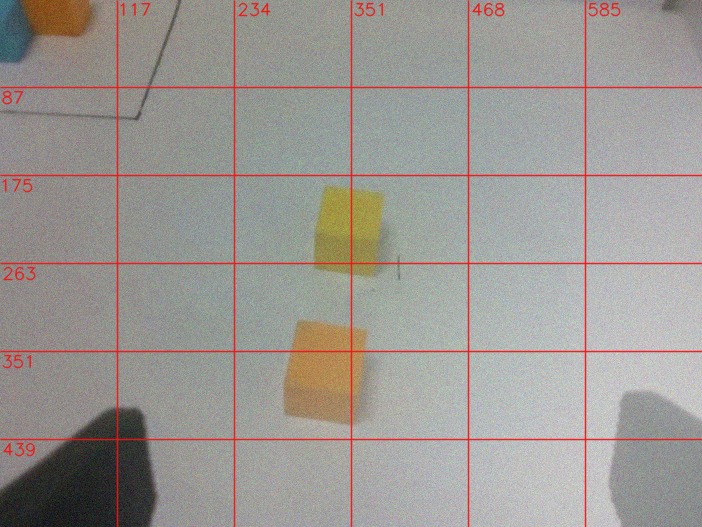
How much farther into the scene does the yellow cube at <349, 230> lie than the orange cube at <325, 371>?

60 mm

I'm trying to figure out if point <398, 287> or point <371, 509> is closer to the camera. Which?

point <371, 509>

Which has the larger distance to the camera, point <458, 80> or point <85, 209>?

point <458, 80>

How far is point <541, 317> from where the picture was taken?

444 mm

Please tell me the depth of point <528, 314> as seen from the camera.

444 mm

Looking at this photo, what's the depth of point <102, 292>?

433 mm

